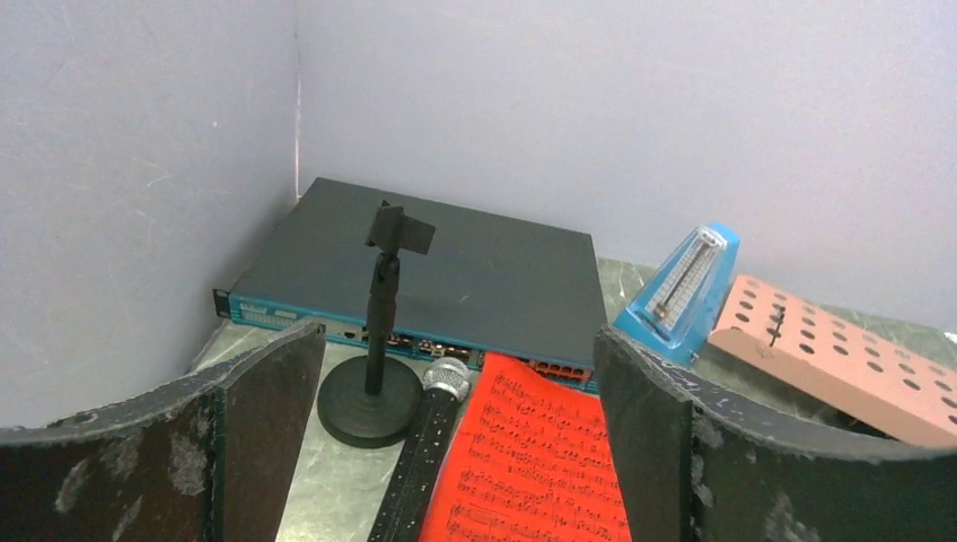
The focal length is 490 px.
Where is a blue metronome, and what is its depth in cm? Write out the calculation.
Pixel: (669, 316)
Opposite edges: (659, 269), (721, 310)
Span in pixels = √((721 − 659)² + (310 − 269)²) = 74 px
Actual span ≈ 9.0 cm
Distance from the camera = focal length × actual span ÷ span in pixels = 490 × 9.0 ÷ 74 = 59.6 cm
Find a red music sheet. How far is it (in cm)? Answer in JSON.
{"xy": [526, 488], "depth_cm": 46.6}
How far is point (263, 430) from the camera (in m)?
0.11
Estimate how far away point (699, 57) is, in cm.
64.5
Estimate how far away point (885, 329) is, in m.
0.81
